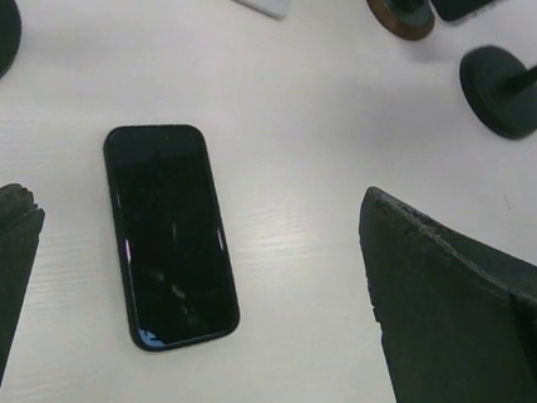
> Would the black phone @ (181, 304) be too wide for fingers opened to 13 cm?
No.
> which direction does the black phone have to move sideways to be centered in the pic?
right
